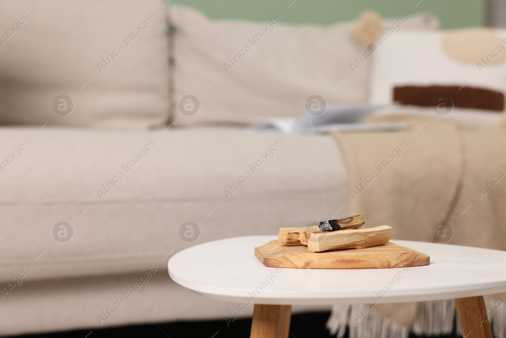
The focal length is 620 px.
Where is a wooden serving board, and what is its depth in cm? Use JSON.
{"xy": [339, 257], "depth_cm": 65.2}
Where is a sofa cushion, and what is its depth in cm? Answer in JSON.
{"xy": [263, 67], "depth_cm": 170.2}
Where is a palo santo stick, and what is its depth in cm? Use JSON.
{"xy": [349, 239], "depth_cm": 67.2}
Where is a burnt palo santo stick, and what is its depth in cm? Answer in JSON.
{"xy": [343, 223], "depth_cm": 70.2}
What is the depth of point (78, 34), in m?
1.50
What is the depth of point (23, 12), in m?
1.46
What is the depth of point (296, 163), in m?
1.13
